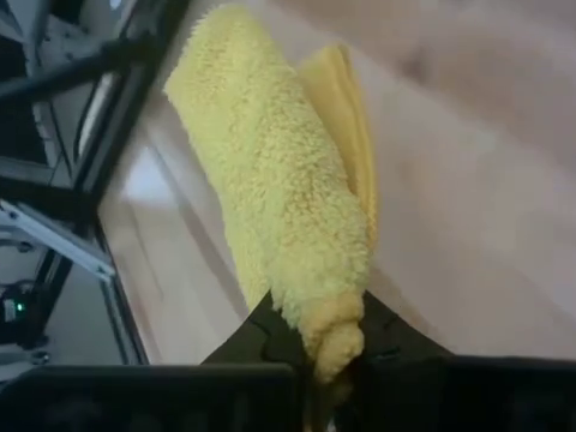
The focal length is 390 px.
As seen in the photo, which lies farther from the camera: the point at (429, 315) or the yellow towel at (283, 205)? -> My answer is the point at (429, 315).
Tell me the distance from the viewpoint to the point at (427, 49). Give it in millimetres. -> I'd estimate 211 mm.
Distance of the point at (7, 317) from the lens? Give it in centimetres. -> The point at (7, 317) sits about 55.8 cm away.
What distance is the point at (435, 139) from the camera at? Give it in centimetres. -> That's 20.2 cm.
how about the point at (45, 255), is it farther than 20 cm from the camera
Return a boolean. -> True
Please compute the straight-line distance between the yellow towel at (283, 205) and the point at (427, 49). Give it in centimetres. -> My estimate is 16.6 cm.
